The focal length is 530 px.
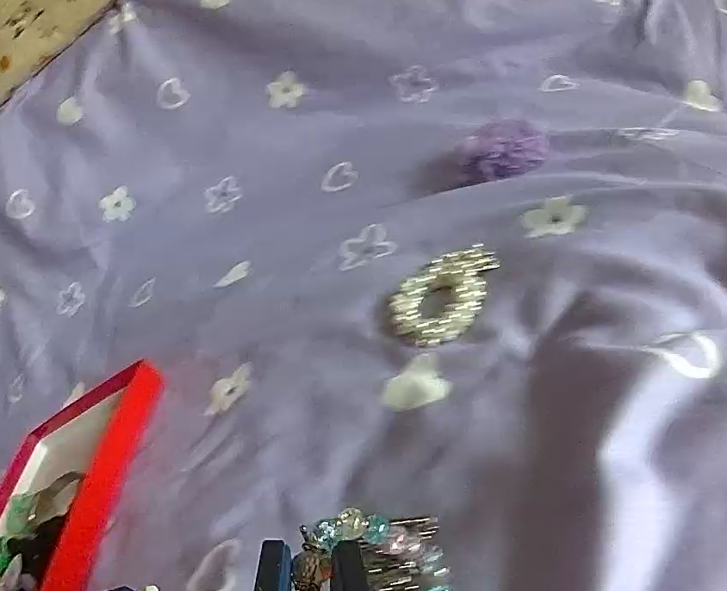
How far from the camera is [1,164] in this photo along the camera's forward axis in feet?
1.84

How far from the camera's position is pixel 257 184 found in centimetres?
56.9

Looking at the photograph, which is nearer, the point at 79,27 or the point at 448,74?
the point at 448,74

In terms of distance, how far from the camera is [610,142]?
14.49 inches

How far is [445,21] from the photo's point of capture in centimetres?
49.5

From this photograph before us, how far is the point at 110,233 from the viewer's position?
1.965 ft

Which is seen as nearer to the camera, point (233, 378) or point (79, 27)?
point (233, 378)

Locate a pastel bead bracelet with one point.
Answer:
(398, 540)

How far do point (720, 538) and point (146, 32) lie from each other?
71.1 centimetres

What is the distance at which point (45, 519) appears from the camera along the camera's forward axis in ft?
1.13

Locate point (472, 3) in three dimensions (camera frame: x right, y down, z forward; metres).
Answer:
(0.117, -0.308, 0.484)

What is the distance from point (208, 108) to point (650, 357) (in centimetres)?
54.6

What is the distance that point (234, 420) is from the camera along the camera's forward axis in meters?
0.32

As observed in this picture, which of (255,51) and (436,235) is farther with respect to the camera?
(255,51)

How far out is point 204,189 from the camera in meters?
0.59

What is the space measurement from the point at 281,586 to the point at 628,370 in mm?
156

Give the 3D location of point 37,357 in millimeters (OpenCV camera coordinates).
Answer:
(-412, 61, 582)

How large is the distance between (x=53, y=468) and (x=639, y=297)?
0.50m
